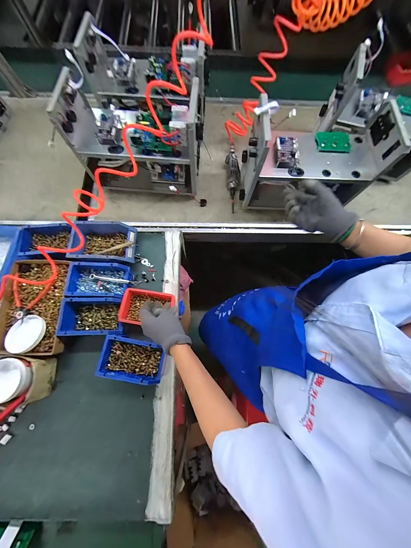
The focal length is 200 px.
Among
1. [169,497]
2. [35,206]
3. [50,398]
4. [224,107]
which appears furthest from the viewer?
[224,107]

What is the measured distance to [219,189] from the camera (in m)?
0.753

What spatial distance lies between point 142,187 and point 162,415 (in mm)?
745

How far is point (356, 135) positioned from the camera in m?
0.613

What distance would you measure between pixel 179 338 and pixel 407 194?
1042 millimetres

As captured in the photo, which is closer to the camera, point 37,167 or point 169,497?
point 169,497

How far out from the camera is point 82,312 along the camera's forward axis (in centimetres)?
58.3

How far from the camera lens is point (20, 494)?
471mm

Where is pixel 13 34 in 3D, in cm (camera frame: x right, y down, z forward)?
(-118.1, -146.9, 119.9)

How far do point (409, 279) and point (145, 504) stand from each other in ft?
2.302

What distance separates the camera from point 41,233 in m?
0.632

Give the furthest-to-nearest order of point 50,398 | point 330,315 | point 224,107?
point 224,107
point 50,398
point 330,315

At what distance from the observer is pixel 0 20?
1.146 metres

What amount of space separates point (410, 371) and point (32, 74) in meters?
1.679

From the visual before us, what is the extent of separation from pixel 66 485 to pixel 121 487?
0.443 ft

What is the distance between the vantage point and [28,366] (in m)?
0.491

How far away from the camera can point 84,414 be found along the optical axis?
1.735 feet

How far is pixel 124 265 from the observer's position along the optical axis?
0.602 m

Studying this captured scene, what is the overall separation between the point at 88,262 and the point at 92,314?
153mm

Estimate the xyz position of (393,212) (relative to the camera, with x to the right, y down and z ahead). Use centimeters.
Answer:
(72.5, -23.5, 75.0)

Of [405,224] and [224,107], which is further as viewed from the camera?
[224,107]

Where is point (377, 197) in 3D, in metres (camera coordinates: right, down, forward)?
(0.669, -0.300, 0.761)
